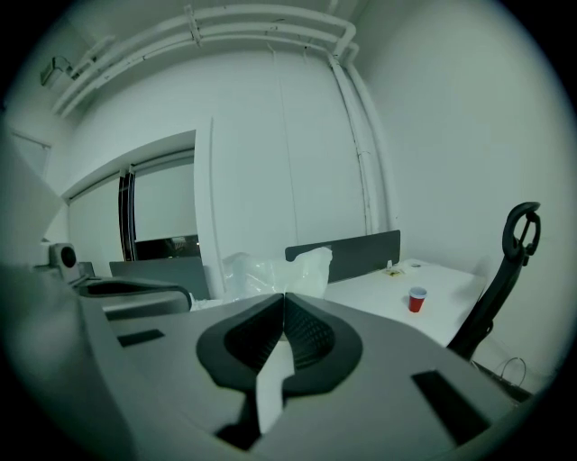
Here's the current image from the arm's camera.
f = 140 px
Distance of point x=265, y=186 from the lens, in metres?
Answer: 0.765 m
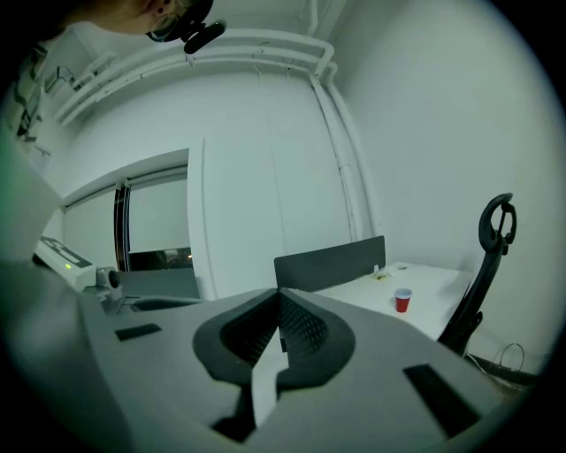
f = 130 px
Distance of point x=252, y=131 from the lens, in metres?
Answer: 0.849 m
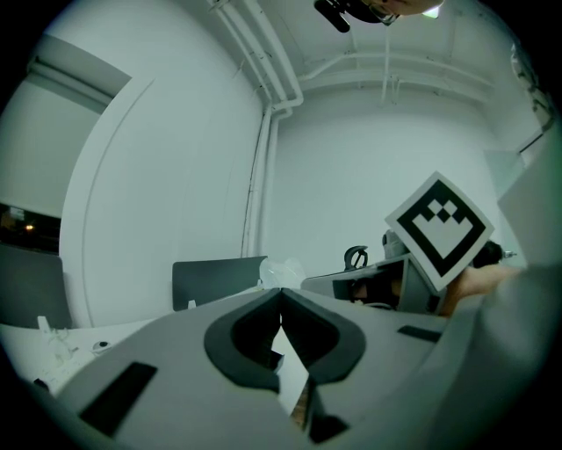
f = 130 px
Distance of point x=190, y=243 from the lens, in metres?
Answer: 0.662 m
